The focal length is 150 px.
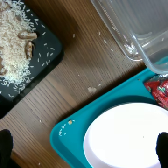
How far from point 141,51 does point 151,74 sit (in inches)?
4.92

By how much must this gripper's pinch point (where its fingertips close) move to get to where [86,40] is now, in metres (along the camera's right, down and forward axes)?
(0.004, -0.105, 0.149)

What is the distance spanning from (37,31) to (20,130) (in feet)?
0.66

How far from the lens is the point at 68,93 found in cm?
27.8

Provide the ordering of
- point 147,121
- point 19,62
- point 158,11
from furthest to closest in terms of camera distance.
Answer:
point 147,121
point 19,62
point 158,11

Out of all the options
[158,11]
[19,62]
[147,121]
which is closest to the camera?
[158,11]

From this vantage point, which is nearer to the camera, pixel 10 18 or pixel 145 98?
pixel 10 18

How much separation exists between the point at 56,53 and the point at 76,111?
11.5 centimetres

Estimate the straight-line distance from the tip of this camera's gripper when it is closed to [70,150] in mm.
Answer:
253

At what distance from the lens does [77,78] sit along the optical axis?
268mm

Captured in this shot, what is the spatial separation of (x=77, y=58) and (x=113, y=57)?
0.196 feet

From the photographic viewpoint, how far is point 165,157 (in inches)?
3.35

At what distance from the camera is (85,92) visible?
10.89 inches

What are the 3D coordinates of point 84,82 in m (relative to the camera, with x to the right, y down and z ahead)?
(0.000, -0.003, 0.270)

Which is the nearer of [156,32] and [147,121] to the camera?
[156,32]

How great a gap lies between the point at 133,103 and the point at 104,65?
0.08 m

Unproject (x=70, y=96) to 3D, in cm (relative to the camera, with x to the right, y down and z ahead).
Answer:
(-2.4, 2.2, 28.0)

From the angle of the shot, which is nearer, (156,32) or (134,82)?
(156,32)

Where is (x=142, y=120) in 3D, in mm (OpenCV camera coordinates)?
(109, 68, 283)

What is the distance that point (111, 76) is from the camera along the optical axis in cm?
26.4

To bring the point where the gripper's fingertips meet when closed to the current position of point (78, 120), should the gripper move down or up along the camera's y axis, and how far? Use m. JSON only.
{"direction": "down", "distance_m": 0.036}

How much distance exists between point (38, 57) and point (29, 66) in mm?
23

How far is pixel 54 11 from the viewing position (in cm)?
23.1

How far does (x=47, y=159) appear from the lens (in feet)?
1.11

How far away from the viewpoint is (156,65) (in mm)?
155

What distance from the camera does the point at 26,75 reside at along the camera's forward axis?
0.27m

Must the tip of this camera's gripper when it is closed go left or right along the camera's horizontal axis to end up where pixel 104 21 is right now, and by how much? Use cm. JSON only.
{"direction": "right", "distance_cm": 3.1}
